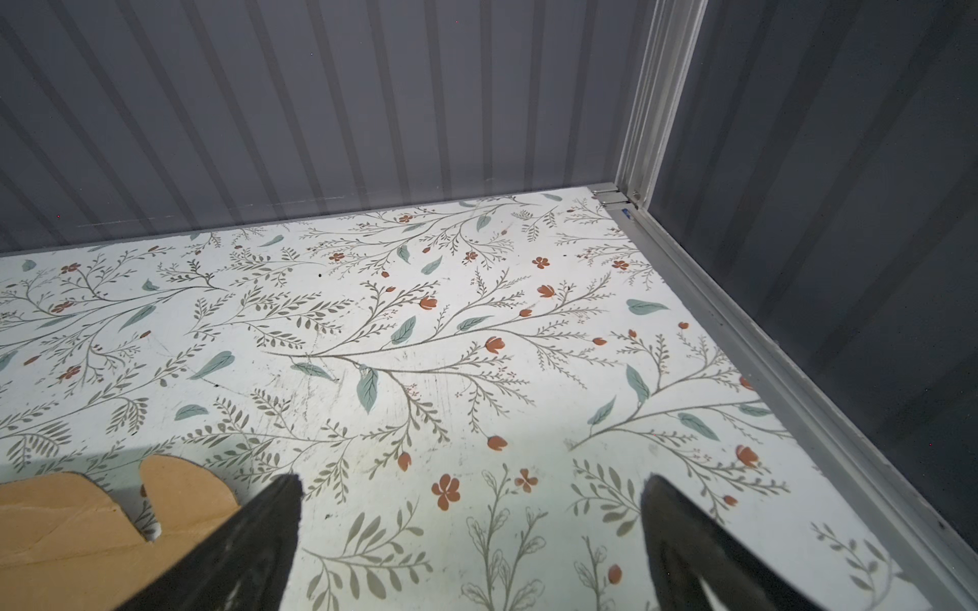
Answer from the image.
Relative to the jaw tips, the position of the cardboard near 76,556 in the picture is lower.
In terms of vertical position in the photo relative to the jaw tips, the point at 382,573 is further down.
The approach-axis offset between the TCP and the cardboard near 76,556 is 0.044 m.
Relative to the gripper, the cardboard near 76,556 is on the left.
